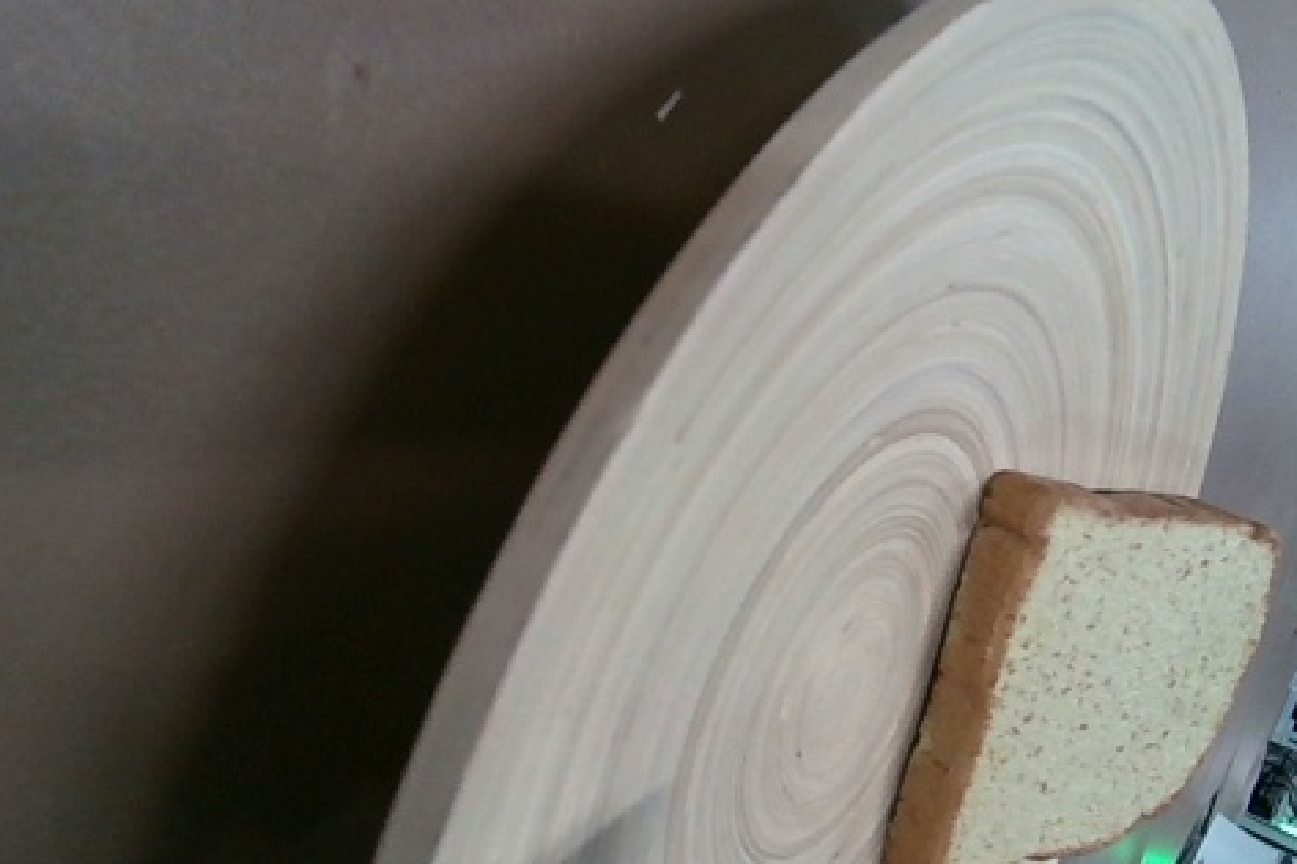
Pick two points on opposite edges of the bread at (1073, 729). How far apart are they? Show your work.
True span ≈ 10.7 cm
Endpoints: (1036, 861), (1141, 494)
Apparent span = √((1141 - 1036)² + (861 - 494)²) = 382 px
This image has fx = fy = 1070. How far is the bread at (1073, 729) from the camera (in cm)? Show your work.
Distance = focal length · true span / apparent span = 1070 · 10.7 / 382 = 30.0 cm
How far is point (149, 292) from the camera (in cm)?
10.0
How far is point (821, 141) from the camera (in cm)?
11.0
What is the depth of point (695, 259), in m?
0.104
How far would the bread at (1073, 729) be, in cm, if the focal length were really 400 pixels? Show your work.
Distance = focal length · true span / apparent span = 400 · 10.7 / 382 = 11.2 cm
